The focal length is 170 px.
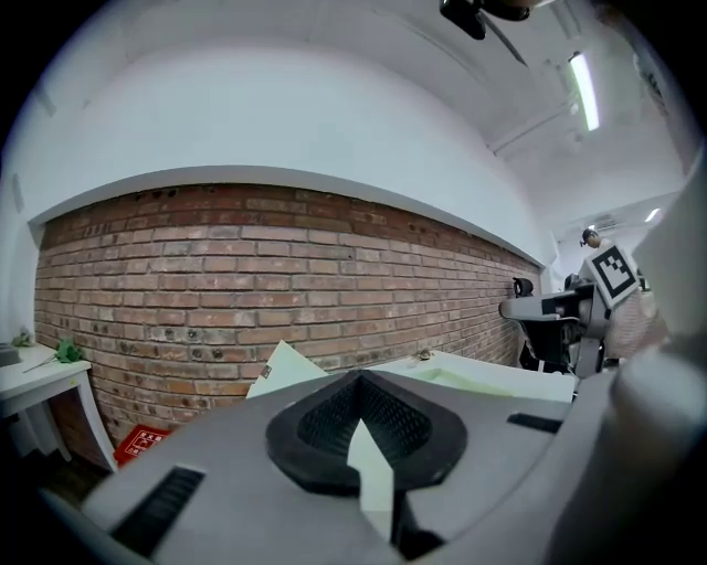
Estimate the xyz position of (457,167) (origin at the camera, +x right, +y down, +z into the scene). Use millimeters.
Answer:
(681, -789, 877)

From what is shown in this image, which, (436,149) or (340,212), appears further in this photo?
(436,149)

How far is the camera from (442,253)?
0.871 meters

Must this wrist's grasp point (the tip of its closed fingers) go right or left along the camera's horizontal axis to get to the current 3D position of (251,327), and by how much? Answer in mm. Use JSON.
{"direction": "left", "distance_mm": 347}

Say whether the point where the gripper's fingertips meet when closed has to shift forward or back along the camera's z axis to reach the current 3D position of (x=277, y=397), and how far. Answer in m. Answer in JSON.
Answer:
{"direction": "back", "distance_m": 0.039}

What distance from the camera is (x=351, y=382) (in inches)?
3.74

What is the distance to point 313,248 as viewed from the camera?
594 millimetres

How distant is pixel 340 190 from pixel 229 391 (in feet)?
2.679

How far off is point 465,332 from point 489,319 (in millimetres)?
359

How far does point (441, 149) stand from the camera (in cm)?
83.0

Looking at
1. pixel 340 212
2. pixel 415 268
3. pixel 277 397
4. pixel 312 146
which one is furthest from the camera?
pixel 415 268

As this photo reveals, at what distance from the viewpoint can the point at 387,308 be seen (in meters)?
0.684

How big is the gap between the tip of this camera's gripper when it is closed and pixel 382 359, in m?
0.603

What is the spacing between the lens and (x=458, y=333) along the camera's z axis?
85.7cm

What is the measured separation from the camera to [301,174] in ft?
1.585

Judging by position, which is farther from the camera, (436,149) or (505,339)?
(505,339)

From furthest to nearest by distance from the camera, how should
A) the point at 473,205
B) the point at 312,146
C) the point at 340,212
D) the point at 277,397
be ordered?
1. the point at 473,205
2. the point at 340,212
3. the point at 312,146
4. the point at 277,397

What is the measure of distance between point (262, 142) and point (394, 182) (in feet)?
1.691

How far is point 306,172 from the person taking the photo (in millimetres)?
474

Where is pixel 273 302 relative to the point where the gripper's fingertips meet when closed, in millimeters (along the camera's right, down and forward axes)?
(-282, 7, 408)

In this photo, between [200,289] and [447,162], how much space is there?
4.564 feet

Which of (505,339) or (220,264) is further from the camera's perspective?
(505,339)

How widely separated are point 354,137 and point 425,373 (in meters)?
0.901

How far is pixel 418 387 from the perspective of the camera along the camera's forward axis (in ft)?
0.264

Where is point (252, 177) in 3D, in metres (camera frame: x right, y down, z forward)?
(-0.348, -0.363, 0.451)

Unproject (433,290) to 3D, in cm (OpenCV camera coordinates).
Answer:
(39.5, 3.1, 80.6)

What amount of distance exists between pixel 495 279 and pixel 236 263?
1.657 m
